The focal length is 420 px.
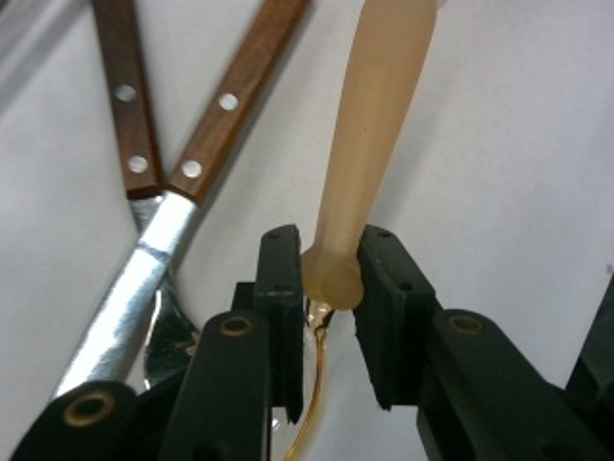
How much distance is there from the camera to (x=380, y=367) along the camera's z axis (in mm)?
78

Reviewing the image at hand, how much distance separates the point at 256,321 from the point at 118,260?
3.62 inches

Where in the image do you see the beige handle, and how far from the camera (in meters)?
(371, 123), 0.082 meters

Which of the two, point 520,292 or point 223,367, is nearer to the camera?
point 223,367

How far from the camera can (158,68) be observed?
0.515ft

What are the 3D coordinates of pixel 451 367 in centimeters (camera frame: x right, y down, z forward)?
(2.1, 2.0, 6.1)

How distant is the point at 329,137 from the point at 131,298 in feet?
0.30

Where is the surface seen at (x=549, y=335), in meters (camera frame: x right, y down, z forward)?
(0.088, 0.038, 0.154)

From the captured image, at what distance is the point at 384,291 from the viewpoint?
77 millimetres

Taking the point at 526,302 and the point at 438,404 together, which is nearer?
the point at 438,404

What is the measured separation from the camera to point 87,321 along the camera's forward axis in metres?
0.14

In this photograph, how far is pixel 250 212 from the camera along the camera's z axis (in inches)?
5.93

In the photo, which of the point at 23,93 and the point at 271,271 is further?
the point at 23,93

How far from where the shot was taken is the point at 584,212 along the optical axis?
16.4cm

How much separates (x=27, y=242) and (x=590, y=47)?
0.767 feet

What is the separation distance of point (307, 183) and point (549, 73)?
11.2cm

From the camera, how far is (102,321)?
5.43 inches

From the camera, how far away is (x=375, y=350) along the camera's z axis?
3.20 inches
